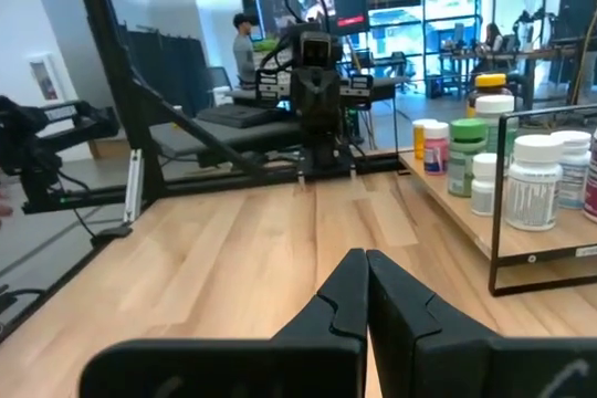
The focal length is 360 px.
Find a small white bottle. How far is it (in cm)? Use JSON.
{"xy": [574, 161], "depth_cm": 39.6}
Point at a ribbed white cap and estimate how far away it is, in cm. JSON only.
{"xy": [537, 147], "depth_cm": 35.1}
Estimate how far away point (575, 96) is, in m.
3.85
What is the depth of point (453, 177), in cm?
48.3
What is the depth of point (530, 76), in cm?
417.1
